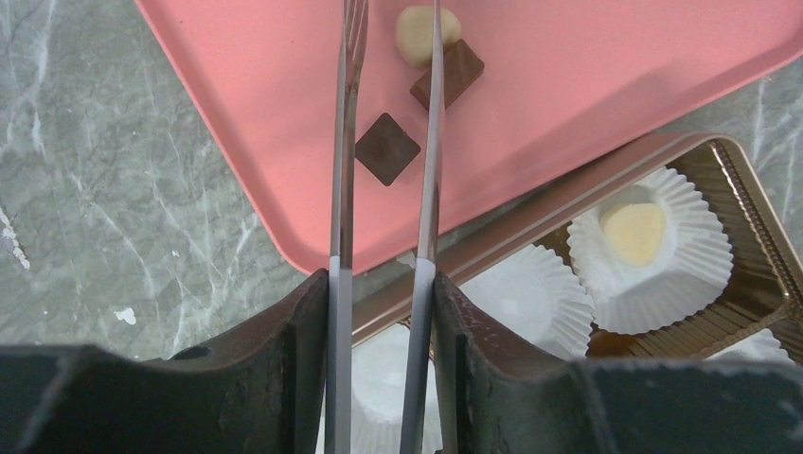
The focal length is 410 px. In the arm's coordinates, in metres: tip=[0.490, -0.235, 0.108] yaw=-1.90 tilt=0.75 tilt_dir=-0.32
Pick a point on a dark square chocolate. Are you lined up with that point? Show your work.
Dark square chocolate: at (385, 148)
Going straight down, the gripper lands at: (391, 240)
Gap right in the picture ≈ -0.002 m
Gap up in the picture ≈ 0.050 m
Picture right, in the arm's axes = (cos(yaw), sin(yaw)) = (cos(-1.90), sin(-1.90)) = (-0.323, -0.946)
Picture up, in the arm's axes = (-sin(yaw), cos(yaw)) = (0.946, -0.323)
Move = gap right × picture right + gap up × picture up = -0.002 × (-0.323, -0.946) + 0.050 × (0.946, -0.323) = (0.048, -0.014) m
Target = tip + move = (0.490, -0.235) + (0.048, -0.014) = (0.538, -0.249) m
Length of the move = √(0.048² + (-0.014)²) = 0.050 m
Lined up (within 0.02 m)? 0.050 ≥ 0.02, so no
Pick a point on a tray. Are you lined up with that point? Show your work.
Tray: at (600, 68)
Going straight down, the gripper lands at: (391, 240)
Gap right in the picture ≈ 0.110 m
Gap up in the picture ≈ 0.093 m
Picture right, in the arm's axes = (cos(yaw), sin(yaw)) = (cos(-1.90), sin(-1.90)) = (-0.323, -0.946)
Picture up, in the arm's axes = (-sin(yaw), cos(yaw)) = (0.946, -0.323)
Move = gap right × picture right + gap up × picture up = 0.110 × (-0.323, -0.946) + 0.093 × (0.946, -0.323) = (0.052, -0.134) m
Target = tip + move = (0.490, -0.235) + (0.052, -0.134) = (0.542, -0.369) m
Length of the move = √(0.052² + (-0.134)²) = 0.144 m
Lined up (within 0.02 m)? 0.144 ≥ 0.02, so no
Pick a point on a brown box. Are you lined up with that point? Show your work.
Brown box: at (759, 303)
Going straight down, the gripper lands at: (391, 240)
Gap right in the picture ≈ 0.179 m
Gap up in the picture ≈ -0.023 m
Picture right, in the arm's axes = (cos(yaw), sin(yaw)) = (cos(-1.90), sin(-1.90)) = (-0.323, -0.946)
Picture up, in the arm's axes = (-sin(yaw), cos(yaw)) = (0.946, -0.323)
Move = gap right × picture right + gap up × picture up = 0.179 × (-0.323, -0.946) + (-0.023) × (0.946, -0.323) = (-0.080, -0.162) m
Target = tip + move = (0.490, -0.235) + (-0.080, -0.162) = (0.410, -0.397) m
Length of the move = √((-0.080)² + (-0.162)²) = 0.181 m
Lined up (within 0.02 m)? 0.181 ≥ 0.02, so no
